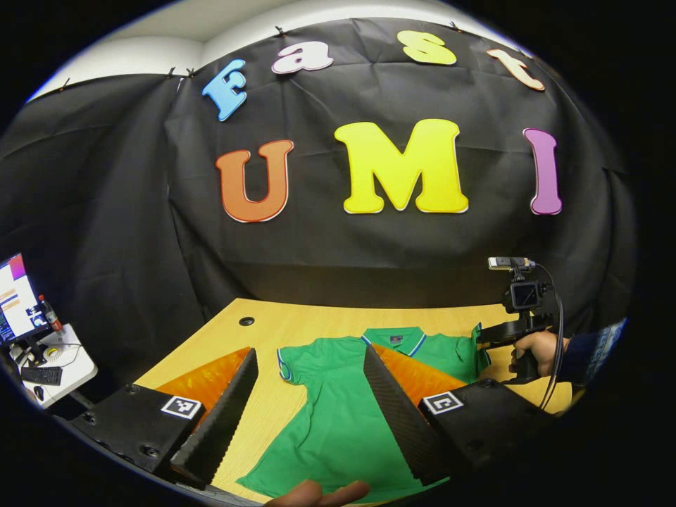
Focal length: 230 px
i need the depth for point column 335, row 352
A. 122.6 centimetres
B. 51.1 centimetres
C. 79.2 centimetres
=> B
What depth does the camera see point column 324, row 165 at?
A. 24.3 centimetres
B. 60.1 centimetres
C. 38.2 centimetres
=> B
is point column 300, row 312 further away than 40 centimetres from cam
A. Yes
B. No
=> A
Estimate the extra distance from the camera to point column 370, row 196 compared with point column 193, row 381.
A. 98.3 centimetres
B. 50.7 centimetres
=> B
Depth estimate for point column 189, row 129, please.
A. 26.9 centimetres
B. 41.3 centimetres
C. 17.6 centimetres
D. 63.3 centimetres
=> D
